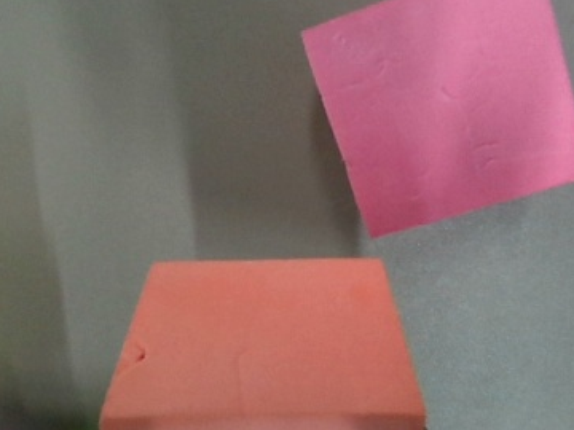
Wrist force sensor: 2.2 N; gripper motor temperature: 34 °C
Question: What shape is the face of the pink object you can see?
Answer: Roughly square

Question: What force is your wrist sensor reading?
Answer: 2.2 N

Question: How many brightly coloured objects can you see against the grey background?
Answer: Two

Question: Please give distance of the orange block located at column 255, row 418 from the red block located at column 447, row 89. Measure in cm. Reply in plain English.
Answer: The red block located at column 447, row 89 lies at a distance from the orange block located at column 255, row 418 of about 9.2 centimeters.

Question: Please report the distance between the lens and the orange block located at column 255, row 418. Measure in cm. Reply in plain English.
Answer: The orange block located at column 255, row 418 has a depth from the camera of 11.3 centimeters.

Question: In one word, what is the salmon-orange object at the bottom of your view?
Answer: Block

